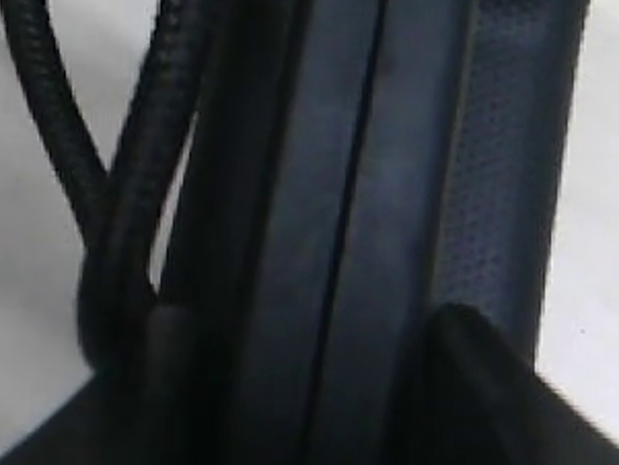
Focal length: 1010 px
depth margin the spot at pixel (258, 83) over the spot at pixel (408, 406)	3.0 cm
the spot at pixel (68, 348) z distance from camera	31.4 cm
viewer distance to the case near (393, 1)	10.4 cm
distance between the spot at pixel (406, 245) and the case near (393, 1)	2.6 cm
